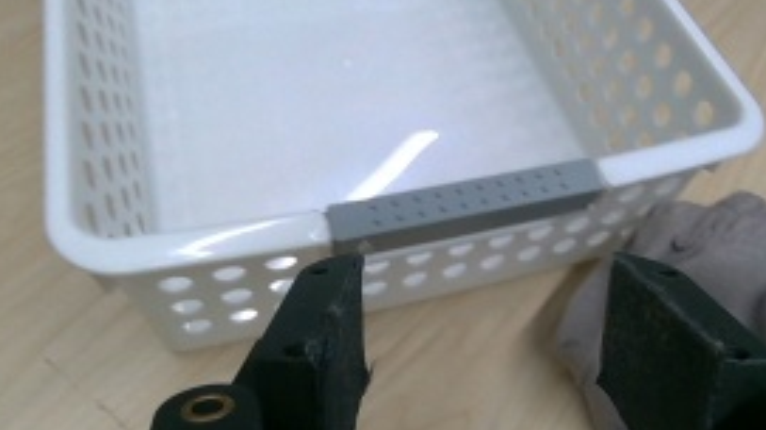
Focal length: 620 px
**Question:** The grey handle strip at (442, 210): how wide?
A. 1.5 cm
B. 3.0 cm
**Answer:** A

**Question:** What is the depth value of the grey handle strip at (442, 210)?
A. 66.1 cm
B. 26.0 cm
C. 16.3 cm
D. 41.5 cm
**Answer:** C

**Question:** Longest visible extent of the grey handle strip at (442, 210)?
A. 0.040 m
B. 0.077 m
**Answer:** B

